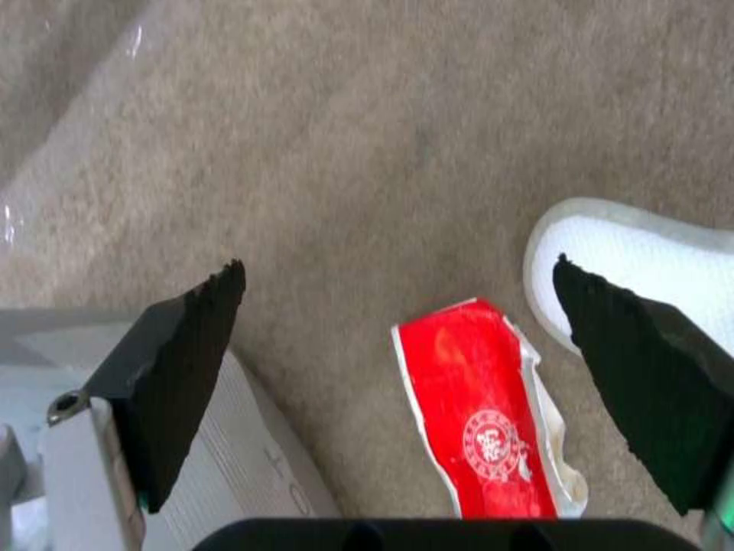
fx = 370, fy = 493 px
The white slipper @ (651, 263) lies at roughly 24.5 cm from the camera.
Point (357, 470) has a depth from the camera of 32.9 cm.
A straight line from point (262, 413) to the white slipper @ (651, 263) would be 27.8 cm long.
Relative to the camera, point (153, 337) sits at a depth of 8.4 cm.
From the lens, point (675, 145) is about 27.6 cm away.
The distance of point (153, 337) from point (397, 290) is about 25.5 cm.
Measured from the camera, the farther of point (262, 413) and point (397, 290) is point (397, 290).
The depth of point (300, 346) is 34.9 cm.
